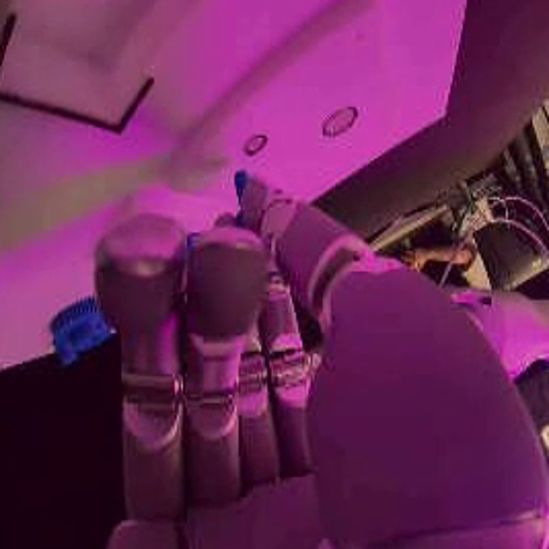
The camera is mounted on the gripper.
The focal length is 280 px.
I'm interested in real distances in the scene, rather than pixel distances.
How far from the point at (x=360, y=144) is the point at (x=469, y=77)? Approx. 10.0 centimetres.
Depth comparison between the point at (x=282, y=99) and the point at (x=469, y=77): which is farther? The point at (x=469, y=77).
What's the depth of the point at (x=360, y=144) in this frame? Approx. 20.0 centimetres.
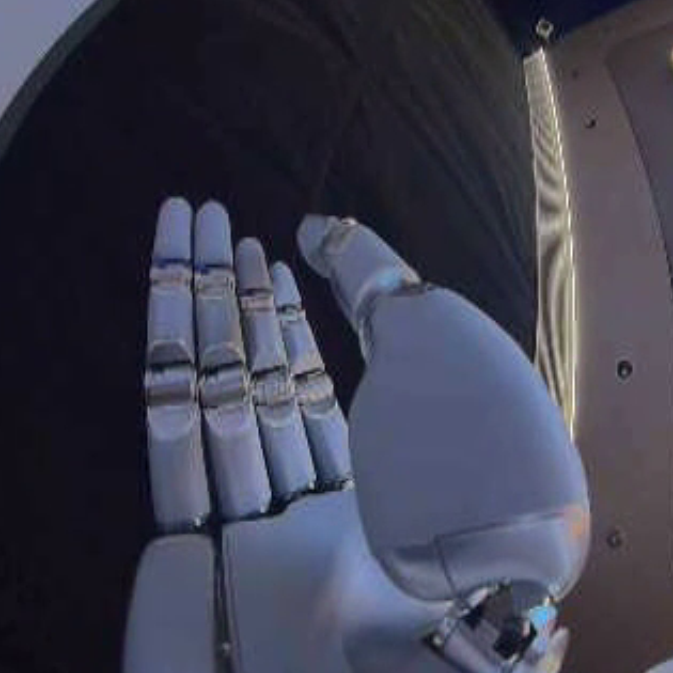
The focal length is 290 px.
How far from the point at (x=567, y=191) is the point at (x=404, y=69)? Approx. 140.7 centimetres.
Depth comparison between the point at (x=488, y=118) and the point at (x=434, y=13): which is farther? The point at (x=488, y=118).
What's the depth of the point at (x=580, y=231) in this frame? Approx. 131.4 centimetres.
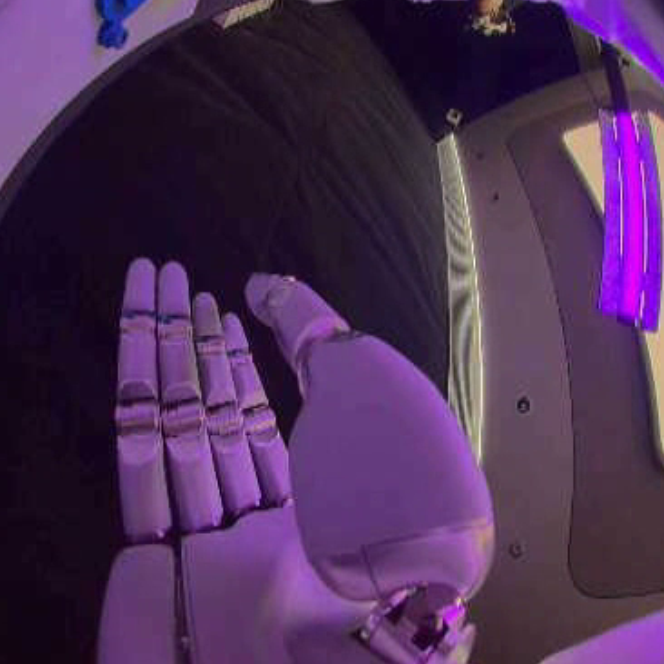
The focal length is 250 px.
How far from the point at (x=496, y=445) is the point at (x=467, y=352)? Approx. 56.6 centimetres.
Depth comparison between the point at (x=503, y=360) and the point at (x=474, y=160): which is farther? The point at (x=474, y=160).
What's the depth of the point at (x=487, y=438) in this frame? Approx. 141.4 centimetres.
